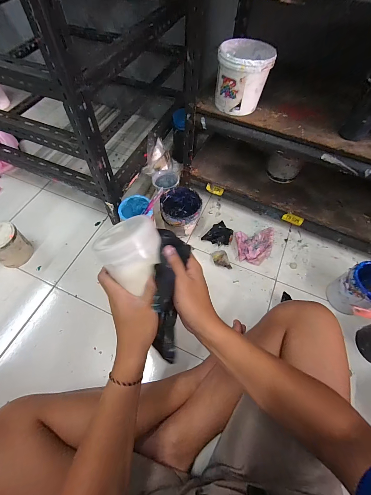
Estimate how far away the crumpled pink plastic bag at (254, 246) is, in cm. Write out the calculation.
Opposite edges: (233, 238), (273, 238)
Actual size ≈ 12.7 cm
Size in pixels = 273 − 233 = 40 px
Focal length ≈ 240 px
Depth = focal length × actual size / size in pixels = 240 × 12.7 / 40 = 76.2 cm
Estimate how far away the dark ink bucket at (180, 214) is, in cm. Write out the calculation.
Opposite edges: (180, 186), (180, 236)
Actual size ≈ 16.5 cm
Size in pixels = 236 − 186 = 50 px
Depth = focal length × actual size / size in pixels = 240 × 16.5 / 50 = 79.2 cm
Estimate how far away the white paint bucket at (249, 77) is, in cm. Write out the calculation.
Opposite edges: (244, 38), (244, 116)
Actual size ≈ 19.1 cm
Size in pixels = 116 − 38 = 78 px
Depth = focal length × actual size / size in pixels = 240 × 19.1 / 78 = 58.8 cm
